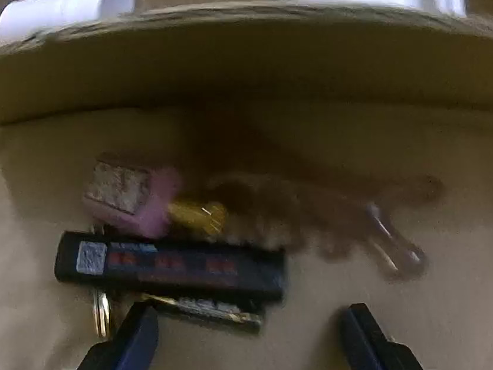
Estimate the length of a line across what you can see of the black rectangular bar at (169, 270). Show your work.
True size ≈ 1.9 cm
Endpoints: (168, 296), (172, 240)
Size in pixels = √((172 - 168)² + (296 - 240)²) = 56 px
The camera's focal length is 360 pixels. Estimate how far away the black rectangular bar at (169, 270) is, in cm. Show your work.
Depth = focal length · true size / size in pixels = 360 · 1.9 / 56 = 12.2 cm
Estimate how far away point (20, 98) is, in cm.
9.9
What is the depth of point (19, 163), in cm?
14.8
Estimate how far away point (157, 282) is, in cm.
11.5
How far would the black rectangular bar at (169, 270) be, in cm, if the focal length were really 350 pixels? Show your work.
Depth = focal length · true size / size in pixels = 350 · 1.9 / 56 = 11.9 cm
